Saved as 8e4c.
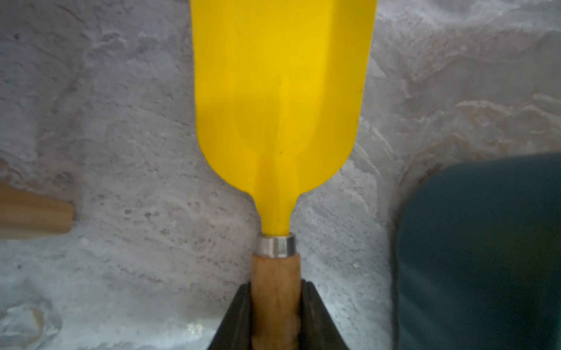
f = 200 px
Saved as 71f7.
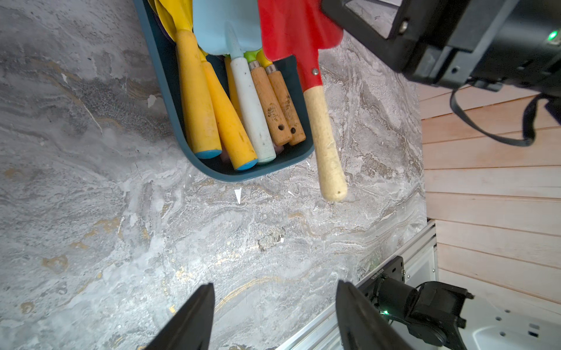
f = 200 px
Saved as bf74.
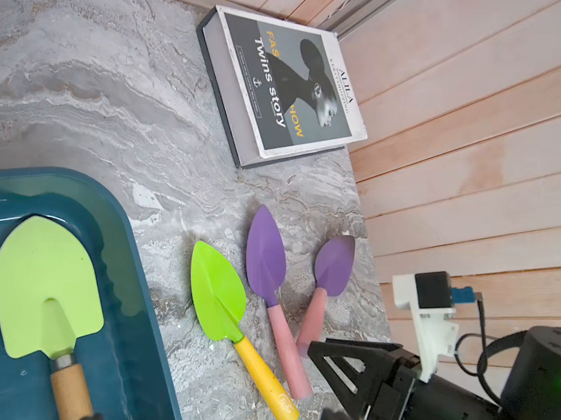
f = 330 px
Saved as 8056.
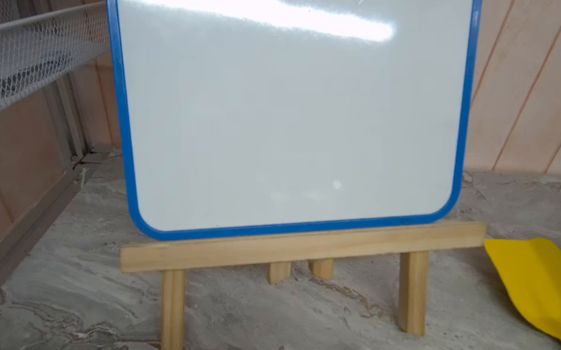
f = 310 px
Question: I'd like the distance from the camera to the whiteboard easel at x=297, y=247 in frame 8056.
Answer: 17.9 cm from the camera.

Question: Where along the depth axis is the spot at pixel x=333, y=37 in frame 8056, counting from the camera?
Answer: Depth: 17.1 cm.

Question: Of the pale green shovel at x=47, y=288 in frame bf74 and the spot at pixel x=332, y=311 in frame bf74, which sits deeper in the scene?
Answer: That's the spot at pixel x=332, y=311 in frame bf74.

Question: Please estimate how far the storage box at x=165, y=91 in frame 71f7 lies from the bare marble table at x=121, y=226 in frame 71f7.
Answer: About 12.7 cm apart.

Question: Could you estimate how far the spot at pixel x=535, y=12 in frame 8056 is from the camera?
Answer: Depth: 40.2 cm.

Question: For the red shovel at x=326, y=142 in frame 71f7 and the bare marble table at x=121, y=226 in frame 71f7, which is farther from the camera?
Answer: It's the bare marble table.

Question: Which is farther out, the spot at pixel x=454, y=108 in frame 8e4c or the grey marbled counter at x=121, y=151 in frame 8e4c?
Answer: The spot at pixel x=454, y=108 in frame 8e4c is deeper.

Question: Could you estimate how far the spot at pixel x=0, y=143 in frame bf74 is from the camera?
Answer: Looks like 22.3 cm.

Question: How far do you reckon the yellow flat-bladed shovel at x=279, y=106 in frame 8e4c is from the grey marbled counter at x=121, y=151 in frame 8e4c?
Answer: Around 6.9 cm.

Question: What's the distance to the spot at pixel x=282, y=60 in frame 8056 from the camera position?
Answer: It's 16.6 cm away.

